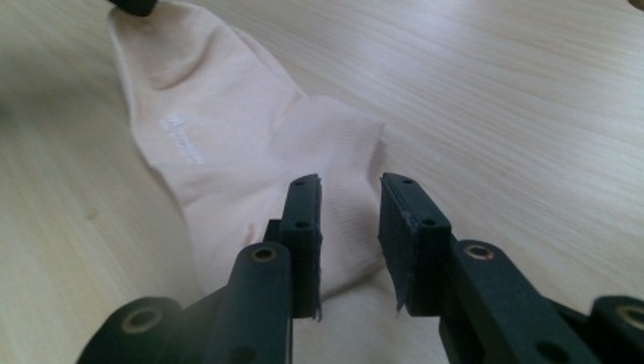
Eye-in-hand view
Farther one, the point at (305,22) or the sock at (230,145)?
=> point at (305,22)
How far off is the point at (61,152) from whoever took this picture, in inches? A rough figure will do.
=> 7
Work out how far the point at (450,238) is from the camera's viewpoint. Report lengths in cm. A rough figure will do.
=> 7
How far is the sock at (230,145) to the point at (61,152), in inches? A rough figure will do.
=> 4
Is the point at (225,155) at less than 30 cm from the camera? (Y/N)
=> Y.
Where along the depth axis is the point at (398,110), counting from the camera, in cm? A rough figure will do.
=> 18
